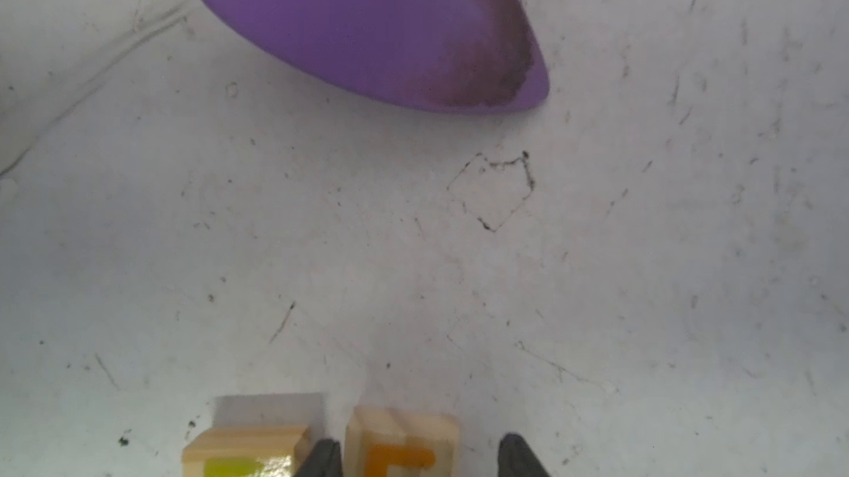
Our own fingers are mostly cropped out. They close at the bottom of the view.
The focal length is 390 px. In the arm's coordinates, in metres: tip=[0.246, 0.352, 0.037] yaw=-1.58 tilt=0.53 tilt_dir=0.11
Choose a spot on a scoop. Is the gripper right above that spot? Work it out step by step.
Scoop: at (360, 2)
Going straight down, the gripper lands at: (419, 448)
Error right in the picture ≈ -0.014 m
Error up in the picture ≈ 0.105 m
Picture right, in the arm's axes = (cos(yaw), sin(yaw)) = (cos(-1.58), sin(-1.58)) = (-0.009, -1.000)
Picture up, in the arm's axes = (-sin(yaw), cos(yaw)) = (1.000, -0.009)
Move = error right × picture right + error up × picture up = -0.014 × (-0.009, -1.000) + 0.105 × (1.000, -0.009) = (0.105, 0.013) m
Goal = tip + move = (0.246, 0.352) + (0.105, 0.013) = (0.351, 0.365) m
Length of the move = √(0.105² + 0.013²) = 0.106 m
Lined up (within 0.02 m)? 0.106 ≥ 0.02, so no
